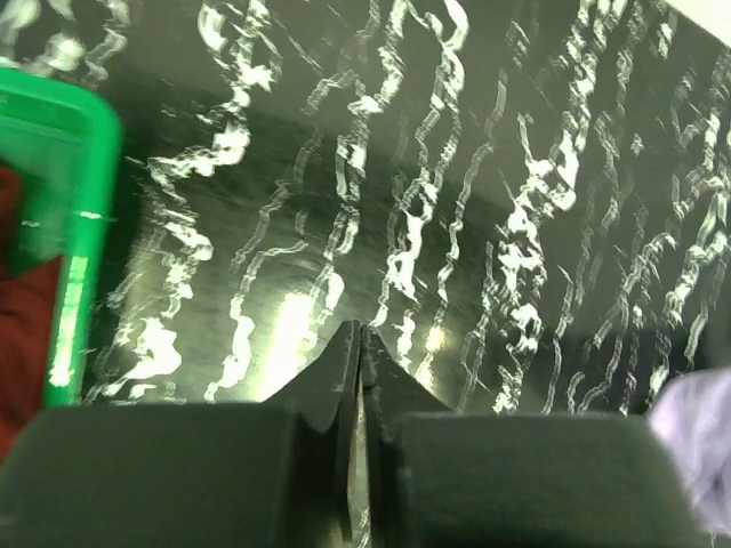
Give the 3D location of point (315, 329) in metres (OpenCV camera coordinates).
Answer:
(-0.039, 0.039, 0.336)

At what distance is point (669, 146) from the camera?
1.419 ft

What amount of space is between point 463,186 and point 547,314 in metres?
0.14

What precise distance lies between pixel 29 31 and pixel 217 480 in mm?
328

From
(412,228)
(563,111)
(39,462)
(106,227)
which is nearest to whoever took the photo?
(39,462)

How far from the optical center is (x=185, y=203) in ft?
0.97

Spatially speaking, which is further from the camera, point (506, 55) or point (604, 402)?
point (604, 402)

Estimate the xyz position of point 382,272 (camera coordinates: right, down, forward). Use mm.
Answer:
(12, -5, 348)

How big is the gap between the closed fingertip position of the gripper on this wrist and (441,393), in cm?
6.3

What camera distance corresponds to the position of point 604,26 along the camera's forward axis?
1.281ft

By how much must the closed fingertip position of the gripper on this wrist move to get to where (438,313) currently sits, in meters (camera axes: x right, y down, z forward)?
(0.060, 0.010, 0.220)

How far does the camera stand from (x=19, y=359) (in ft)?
0.71

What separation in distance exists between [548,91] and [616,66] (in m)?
0.08

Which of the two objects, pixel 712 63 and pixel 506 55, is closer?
pixel 506 55

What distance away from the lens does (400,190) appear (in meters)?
0.34

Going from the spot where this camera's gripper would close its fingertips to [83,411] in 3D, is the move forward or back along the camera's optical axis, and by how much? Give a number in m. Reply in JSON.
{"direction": "back", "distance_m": 0.116}

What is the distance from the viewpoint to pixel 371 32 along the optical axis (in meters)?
0.32

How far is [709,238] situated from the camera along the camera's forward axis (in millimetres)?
465

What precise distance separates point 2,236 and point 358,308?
22.6 centimetres

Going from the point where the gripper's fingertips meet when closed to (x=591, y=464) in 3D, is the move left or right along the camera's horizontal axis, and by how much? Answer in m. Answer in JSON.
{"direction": "right", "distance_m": 0.018}

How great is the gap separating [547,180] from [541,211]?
0.03 m

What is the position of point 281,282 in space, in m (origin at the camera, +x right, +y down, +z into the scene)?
(-0.062, 0.003, 0.324)

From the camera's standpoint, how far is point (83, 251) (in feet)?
0.74

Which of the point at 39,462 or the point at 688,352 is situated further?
the point at 688,352

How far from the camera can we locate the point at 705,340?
48.1 cm

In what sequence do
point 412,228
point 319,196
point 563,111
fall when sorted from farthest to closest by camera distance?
point 563,111 > point 412,228 > point 319,196

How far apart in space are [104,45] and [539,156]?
1.092ft
